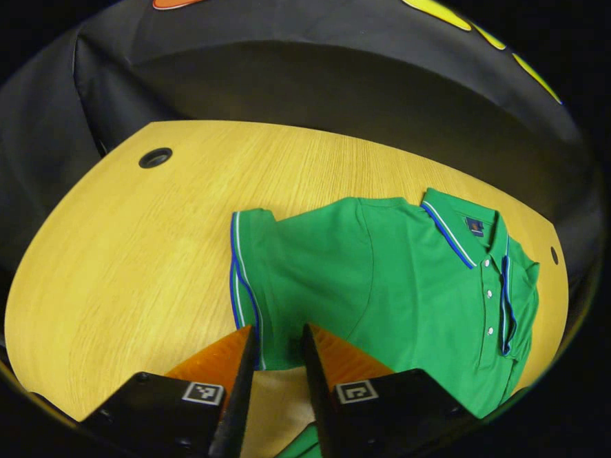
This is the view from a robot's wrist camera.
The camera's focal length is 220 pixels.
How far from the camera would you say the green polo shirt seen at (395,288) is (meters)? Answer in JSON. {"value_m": 0.166}
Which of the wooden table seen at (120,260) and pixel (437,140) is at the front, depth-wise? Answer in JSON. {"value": "wooden table seen at (120,260)"}
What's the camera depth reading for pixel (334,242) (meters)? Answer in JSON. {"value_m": 0.189}
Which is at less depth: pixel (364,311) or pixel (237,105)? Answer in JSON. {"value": "pixel (364,311)"}
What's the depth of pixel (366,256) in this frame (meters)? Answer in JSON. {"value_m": 0.184}
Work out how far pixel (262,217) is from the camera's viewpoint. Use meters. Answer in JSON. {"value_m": 0.186}
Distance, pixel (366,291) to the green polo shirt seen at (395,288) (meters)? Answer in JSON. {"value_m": 0.027}
